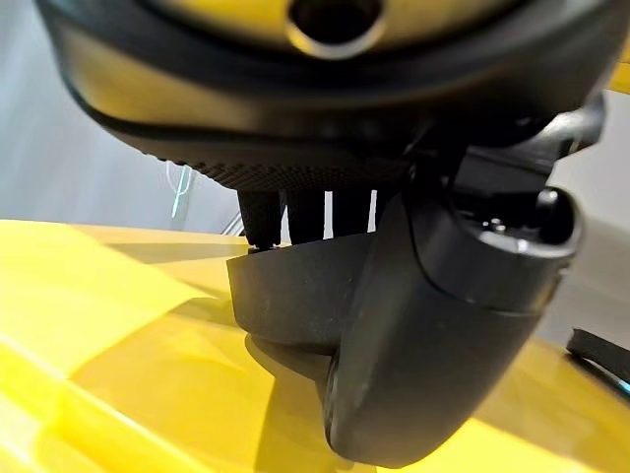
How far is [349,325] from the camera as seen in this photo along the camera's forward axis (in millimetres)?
77

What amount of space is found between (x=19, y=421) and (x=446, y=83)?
0.13m

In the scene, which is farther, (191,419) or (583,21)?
(191,419)

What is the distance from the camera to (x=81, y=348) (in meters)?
0.10

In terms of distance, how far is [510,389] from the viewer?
0.17m

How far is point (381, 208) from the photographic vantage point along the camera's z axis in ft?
0.30

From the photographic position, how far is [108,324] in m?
0.11

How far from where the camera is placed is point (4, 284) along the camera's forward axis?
0.12 m

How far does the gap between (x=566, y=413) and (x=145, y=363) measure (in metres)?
0.20

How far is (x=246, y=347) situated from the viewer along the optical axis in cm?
11.9

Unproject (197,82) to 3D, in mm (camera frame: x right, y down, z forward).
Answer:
(-21, -27, 47)

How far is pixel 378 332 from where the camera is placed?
0.218 ft

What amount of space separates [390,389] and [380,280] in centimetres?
2.5

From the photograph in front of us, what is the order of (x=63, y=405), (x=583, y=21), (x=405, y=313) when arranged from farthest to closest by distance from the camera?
(x=63, y=405) → (x=405, y=313) → (x=583, y=21)

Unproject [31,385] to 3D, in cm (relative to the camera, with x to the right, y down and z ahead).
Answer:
(-8.4, 3.7, 8.3)

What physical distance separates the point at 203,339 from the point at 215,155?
8.1 centimetres

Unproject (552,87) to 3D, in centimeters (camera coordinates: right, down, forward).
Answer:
(3.5, -2.6, 4.6)

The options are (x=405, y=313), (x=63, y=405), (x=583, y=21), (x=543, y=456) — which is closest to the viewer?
(x=583, y=21)

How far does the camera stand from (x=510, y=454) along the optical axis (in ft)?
0.35

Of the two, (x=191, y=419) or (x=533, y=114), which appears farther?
(x=191, y=419)

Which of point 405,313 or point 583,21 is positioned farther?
point 405,313

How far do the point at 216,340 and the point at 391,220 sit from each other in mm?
90

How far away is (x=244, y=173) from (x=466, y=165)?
5.3 centimetres
